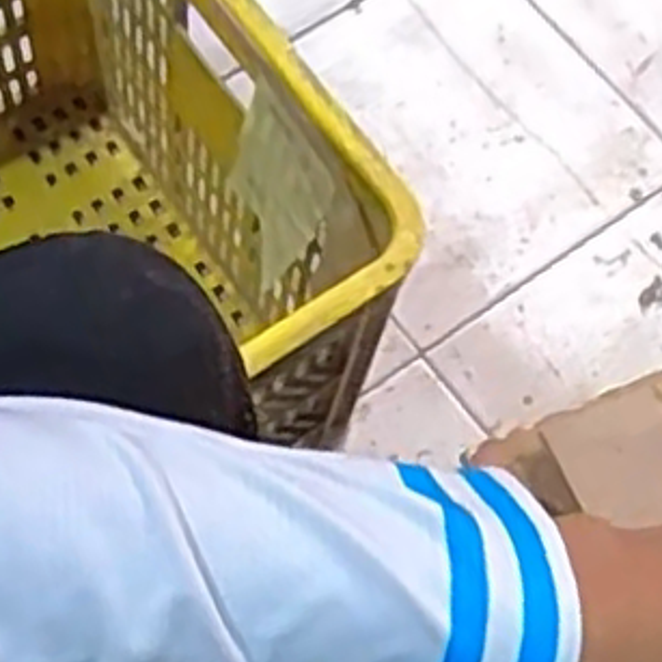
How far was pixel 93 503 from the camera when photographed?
32.7 centimetres

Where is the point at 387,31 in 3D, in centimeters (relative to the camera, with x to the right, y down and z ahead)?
(4.7, -25.6, 109.1)

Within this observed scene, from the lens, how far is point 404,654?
33.5 centimetres

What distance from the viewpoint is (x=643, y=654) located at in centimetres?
33.6

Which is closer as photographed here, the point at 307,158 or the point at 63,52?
the point at 307,158

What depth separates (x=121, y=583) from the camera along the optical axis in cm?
31.8

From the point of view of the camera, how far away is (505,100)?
1.081 meters

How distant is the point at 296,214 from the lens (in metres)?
0.783

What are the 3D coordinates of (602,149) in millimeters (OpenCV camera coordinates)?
(224, -149, 1061)

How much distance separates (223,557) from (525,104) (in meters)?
0.817

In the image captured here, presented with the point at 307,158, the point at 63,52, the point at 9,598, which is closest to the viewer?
the point at 9,598

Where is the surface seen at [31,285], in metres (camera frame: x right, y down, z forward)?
(-0.097, -0.015, 0.401)

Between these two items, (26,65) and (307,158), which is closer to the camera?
(307,158)

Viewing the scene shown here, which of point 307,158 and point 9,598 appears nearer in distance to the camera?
point 9,598

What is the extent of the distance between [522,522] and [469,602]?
3.6 centimetres

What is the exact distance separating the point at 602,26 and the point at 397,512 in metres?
0.855

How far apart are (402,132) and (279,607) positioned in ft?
2.505

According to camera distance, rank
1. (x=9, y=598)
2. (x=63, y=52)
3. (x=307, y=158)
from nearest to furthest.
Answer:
1. (x=9, y=598)
2. (x=307, y=158)
3. (x=63, y=52)

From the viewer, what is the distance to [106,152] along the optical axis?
1.012 metres

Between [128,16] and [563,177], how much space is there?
1.245ft

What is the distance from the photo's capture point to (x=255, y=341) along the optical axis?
642 mm

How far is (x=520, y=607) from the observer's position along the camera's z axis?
13.20 inches
